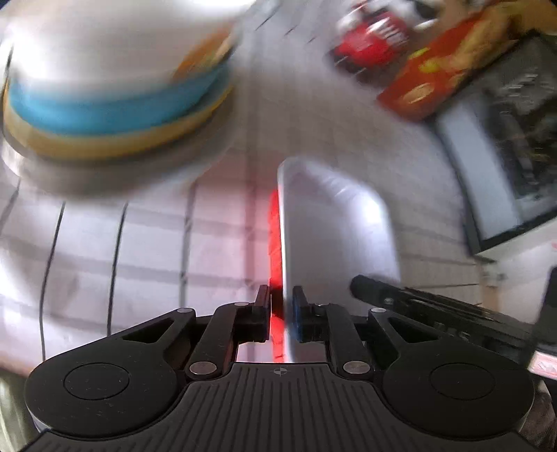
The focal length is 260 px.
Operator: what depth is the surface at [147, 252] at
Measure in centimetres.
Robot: Roughly 15.8 cm
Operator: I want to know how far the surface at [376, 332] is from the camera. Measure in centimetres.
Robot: Roughly 8.2 cm
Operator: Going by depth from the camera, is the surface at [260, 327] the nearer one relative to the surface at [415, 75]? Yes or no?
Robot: Yes
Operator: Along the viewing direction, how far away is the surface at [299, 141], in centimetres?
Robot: Roughly 26.6 cm
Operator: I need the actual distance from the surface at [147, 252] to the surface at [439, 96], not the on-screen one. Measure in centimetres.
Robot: Roughly 49.3 cm
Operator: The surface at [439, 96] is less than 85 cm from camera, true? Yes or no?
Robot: Yes
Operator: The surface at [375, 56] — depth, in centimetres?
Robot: Roughly 33.4 cm
